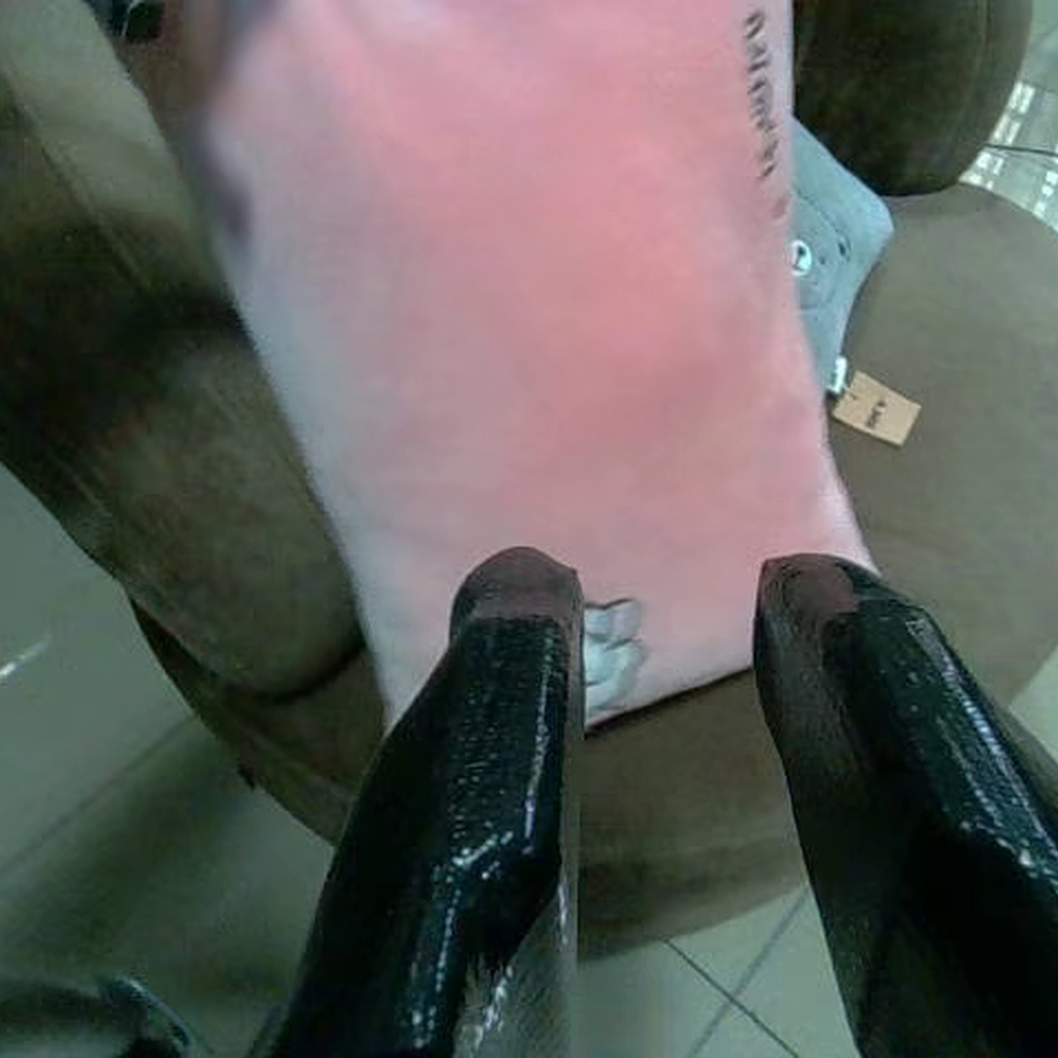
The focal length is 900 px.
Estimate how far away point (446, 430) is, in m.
0.333
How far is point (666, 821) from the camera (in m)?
0.449
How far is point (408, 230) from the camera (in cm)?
30.2
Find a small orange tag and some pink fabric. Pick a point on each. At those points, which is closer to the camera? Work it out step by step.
Small orange tag: at (873, 408), depth ≈ 55.6 cm
Pink fabric: at (505, 254), depth ≈ 31.0 cm
Compare the depths: 31.0 < 55.6
Closer: pink fabric
